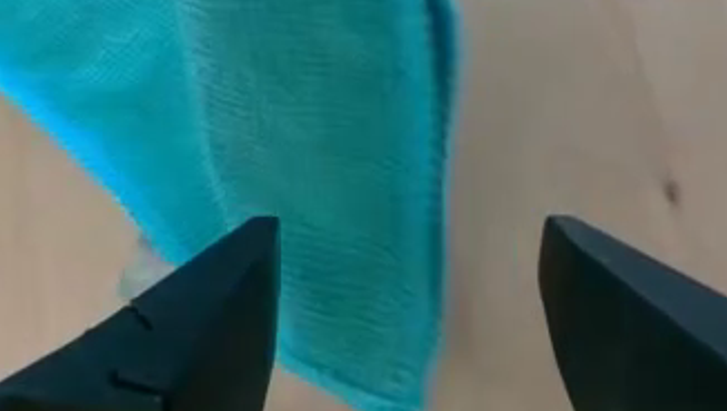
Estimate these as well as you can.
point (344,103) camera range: 134 millimetres
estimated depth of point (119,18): 165 millimetres
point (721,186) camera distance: 143 millimetres
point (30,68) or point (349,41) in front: point (349,41)
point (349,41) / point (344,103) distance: 12 millimetres
